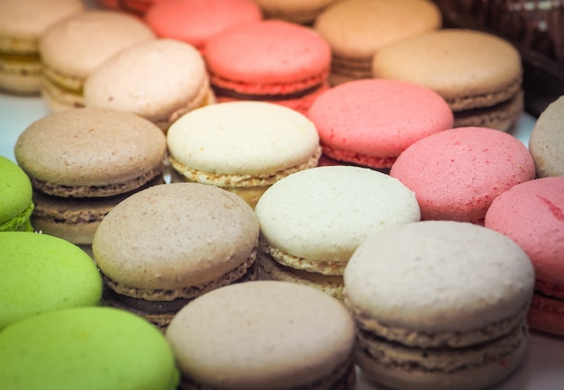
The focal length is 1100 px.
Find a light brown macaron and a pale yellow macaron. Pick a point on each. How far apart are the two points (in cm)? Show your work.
Light brown macaron: at (173, 248), depth ≈ 28.5 cm
Pale yellow macaron: at (242, 146), depth ≈ 33.2 cm
Offset across the image ≈ 3.3 cm
Depth offset = 33.2 - 28.5 = 4.7 cm
Total distance = √(offset across the image² + depth offset²) = √(3.3² + 4.7²) = 5.7 cm
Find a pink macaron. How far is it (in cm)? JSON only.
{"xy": [377, 119], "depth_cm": 35.1}
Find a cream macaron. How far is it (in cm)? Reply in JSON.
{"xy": [325, 222], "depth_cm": 29.6}
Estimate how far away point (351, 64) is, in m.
0.428
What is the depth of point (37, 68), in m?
0.430
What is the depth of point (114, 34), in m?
0.412
